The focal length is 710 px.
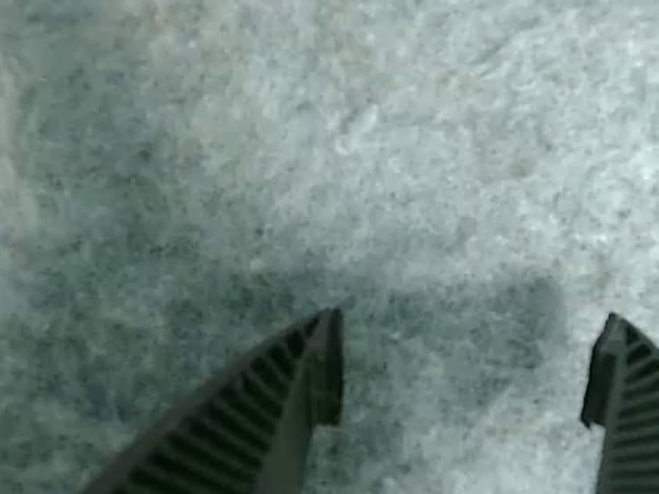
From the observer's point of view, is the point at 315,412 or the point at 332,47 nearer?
the point at 315,412

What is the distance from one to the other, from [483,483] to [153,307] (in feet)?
0.239

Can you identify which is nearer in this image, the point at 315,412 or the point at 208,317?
the point at 315,412

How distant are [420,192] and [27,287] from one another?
0.271 feet

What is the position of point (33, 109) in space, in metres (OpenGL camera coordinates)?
(-0.063, 0.030, -0.157)

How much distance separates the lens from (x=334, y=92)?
0.479 feet

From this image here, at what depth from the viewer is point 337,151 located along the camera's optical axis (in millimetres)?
145

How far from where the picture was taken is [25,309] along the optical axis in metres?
0.152

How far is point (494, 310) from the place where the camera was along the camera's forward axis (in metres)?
0.137

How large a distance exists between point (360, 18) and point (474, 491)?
0.097 metres

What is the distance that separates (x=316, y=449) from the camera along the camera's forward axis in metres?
0.140

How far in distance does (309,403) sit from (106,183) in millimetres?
69

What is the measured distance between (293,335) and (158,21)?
0.259ft

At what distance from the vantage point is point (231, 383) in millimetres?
104

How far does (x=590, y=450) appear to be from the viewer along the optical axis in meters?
0.131

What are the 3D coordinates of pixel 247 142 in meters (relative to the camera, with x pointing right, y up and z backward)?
(-0.017, 0.022, -0.148)

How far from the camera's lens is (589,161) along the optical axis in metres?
0.136

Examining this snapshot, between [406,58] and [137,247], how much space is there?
6.8 centimetres

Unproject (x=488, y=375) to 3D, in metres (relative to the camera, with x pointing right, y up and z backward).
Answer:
(0.030, -0.025, -0.136)

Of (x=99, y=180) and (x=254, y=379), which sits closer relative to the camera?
(x=254, y=379)

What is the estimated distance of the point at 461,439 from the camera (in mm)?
136
